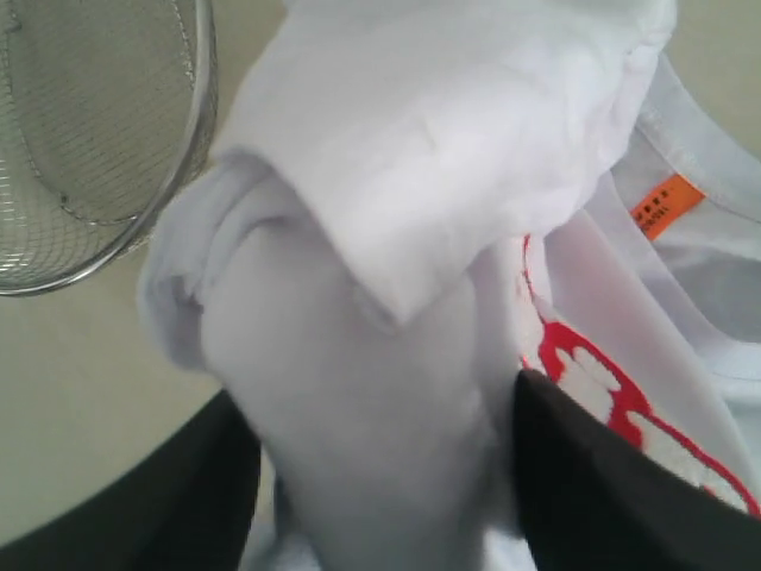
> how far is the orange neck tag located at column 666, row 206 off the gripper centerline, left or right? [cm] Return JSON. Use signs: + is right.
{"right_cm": 12.1}
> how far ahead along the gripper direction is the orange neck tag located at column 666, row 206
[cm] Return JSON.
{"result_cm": 13.8}
